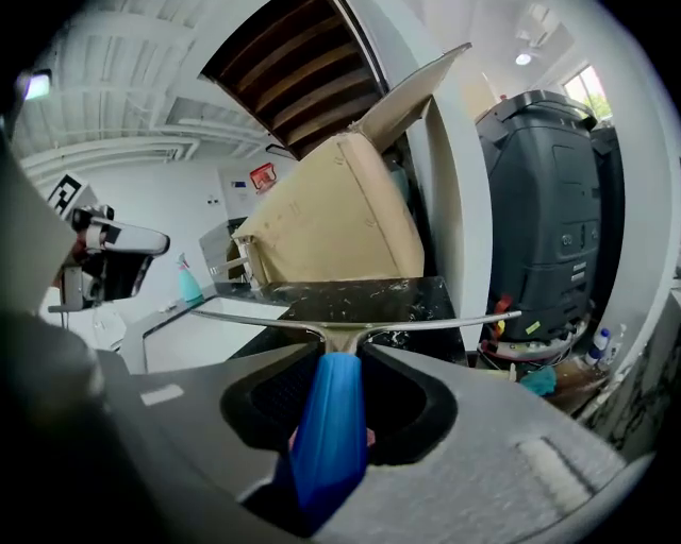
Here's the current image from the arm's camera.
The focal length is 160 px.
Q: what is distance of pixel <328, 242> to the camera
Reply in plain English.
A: Approximately 34.6 cm.
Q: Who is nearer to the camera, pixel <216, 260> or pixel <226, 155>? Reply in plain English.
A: Pixel <216, 260> is in front.
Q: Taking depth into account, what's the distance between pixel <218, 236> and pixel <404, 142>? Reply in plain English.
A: That's roughly 214.2 cm.
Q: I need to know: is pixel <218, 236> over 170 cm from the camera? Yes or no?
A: No
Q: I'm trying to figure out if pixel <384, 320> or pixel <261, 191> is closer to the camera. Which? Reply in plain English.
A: Closer: pixel <384, 320>
